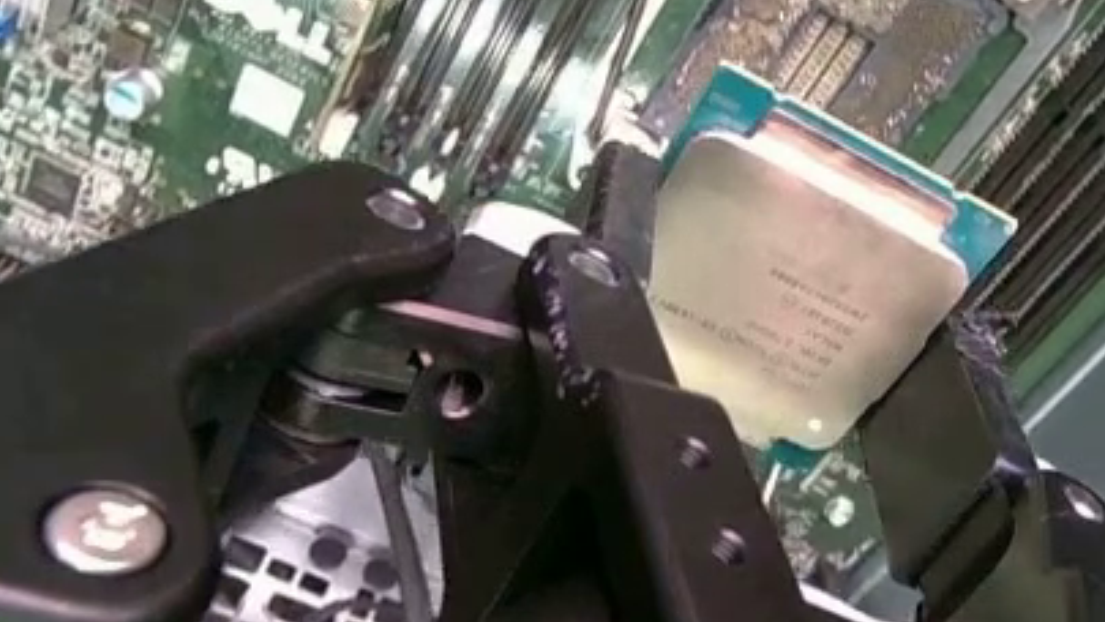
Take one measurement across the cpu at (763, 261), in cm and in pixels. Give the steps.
Physical span ≈ 4.3 cm
Edge pixels: (654, 199), (919, 351)
Apparent span = √((919 − 654)² + (351 − 199)²) = 305 px
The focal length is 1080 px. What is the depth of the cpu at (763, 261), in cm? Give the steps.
Depth = focal length × physical span ÷ apparent span = 1080 × 4.3 ÷ 305 = 15.2 cm
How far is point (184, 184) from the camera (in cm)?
24.1
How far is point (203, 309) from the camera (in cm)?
7.9
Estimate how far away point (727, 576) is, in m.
0.075
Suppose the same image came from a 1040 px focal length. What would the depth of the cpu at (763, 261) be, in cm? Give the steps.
Depth = focal length × physical span ÷ apparent span = 1040 × 4.3 ÷ 305 = 14.7 cm
